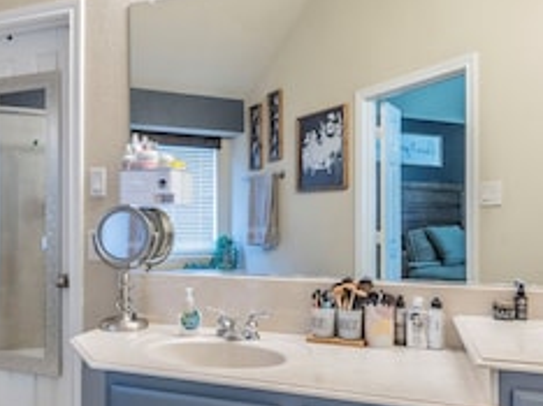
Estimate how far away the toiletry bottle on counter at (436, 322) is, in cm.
179.9
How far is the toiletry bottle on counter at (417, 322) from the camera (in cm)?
181.7
